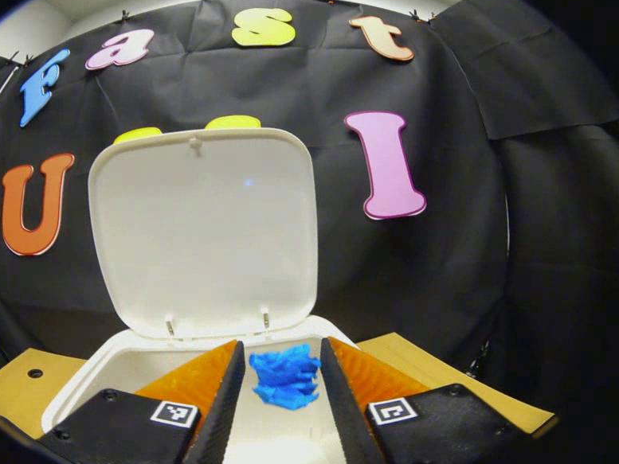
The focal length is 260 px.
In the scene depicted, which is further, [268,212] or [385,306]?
[385,306]

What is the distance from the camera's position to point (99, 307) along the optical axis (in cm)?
38.8

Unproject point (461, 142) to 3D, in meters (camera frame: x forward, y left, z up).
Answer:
(0.568, -0.421, 0.275)

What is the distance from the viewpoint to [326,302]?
0.612 meters

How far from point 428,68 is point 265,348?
89.8cm

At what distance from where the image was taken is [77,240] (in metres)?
0.385

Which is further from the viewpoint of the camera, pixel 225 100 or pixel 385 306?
pixel 385 306

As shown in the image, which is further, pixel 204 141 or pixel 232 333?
pixel 232 333

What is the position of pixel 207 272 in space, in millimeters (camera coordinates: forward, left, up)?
(186, 80, -36)

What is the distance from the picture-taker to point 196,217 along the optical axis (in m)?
0.178

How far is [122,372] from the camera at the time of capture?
0.135 m

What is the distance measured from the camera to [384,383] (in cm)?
8.6

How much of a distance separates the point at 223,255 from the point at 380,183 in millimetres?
453

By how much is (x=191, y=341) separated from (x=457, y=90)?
35.61 inches

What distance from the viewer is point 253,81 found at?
1.687 feet

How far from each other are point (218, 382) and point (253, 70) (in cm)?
69.6

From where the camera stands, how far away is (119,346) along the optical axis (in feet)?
0.486
